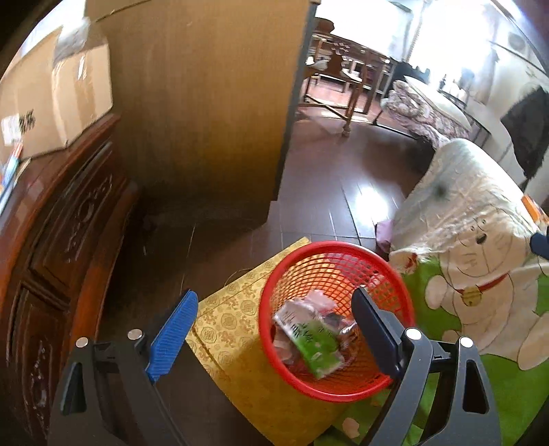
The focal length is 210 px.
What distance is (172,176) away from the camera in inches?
22.12

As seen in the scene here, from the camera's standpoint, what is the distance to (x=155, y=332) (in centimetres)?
6.7

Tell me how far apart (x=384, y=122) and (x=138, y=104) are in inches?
86.04

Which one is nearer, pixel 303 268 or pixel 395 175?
pixel 303 268

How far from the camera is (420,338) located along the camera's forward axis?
2.39 inches

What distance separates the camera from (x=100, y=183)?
340 millimetres

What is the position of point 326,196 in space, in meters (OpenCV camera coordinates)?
(0.218, -0.161, 0.879)

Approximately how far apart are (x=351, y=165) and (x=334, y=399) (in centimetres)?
112.5

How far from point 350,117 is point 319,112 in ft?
1.212

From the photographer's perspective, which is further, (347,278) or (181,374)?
(181,374)

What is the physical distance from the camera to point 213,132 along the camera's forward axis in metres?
0.475

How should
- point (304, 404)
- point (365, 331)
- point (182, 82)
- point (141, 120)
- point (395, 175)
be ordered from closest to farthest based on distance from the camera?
point (365, 331)
point (304, 404)
point (182, 82)
point (141, 120)
point (395, 175)

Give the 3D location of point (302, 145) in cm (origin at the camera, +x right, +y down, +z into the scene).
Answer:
(15.1, -49.9, 112.1)

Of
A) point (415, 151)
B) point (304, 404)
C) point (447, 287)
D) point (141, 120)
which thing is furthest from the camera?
point (415, 151)

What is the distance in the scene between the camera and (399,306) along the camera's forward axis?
0.829 feet

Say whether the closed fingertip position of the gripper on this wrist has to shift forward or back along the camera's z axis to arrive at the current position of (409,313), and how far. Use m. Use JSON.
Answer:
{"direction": "forward", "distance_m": 0.101}

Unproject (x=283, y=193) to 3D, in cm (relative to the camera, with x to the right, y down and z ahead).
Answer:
(3.3, -16.7, 85.4)

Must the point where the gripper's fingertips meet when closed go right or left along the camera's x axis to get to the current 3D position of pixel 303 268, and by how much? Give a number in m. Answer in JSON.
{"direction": "right", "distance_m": 0.043}

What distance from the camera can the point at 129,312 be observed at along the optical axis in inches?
18.89

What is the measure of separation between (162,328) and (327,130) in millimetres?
1529

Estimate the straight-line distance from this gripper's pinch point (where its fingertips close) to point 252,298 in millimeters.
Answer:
283

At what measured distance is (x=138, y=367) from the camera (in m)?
0.048

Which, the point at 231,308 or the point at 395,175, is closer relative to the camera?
the point at 231,308

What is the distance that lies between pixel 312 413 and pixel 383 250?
62.5cm

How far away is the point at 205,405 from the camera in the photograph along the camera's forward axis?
1.247 ft

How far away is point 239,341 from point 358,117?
81.67 inches

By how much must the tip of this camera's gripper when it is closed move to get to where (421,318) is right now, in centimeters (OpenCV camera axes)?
(22.0, 9.3, 11.6)
